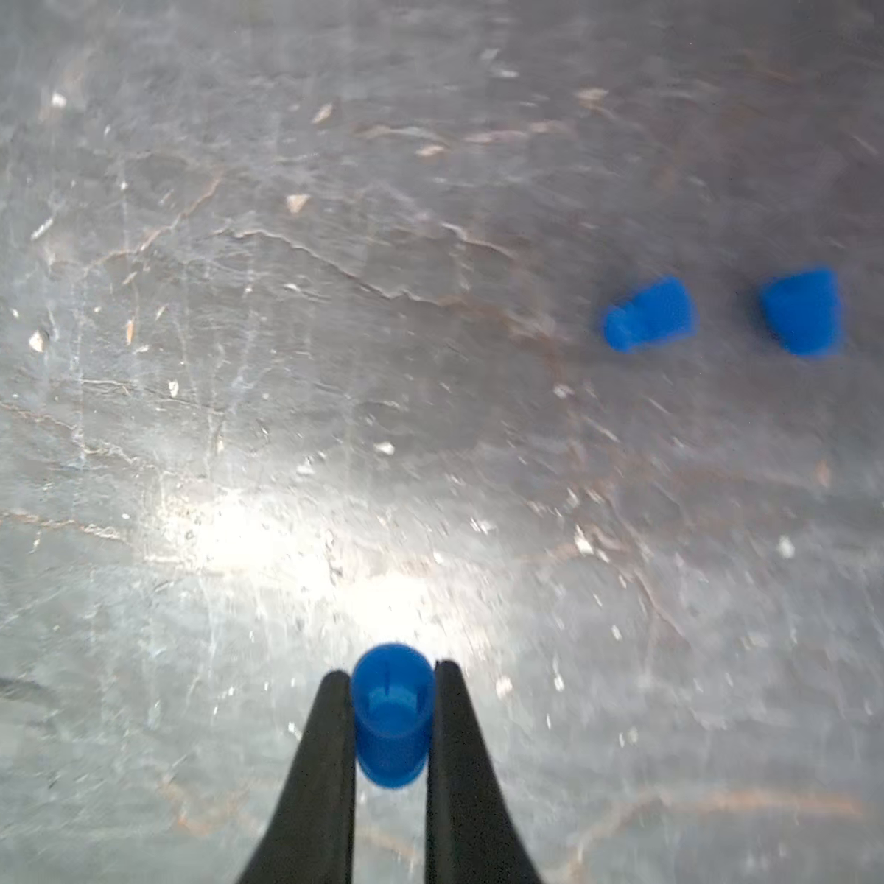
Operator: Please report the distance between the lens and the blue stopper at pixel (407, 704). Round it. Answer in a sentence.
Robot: I'd estimate 0.08 m.
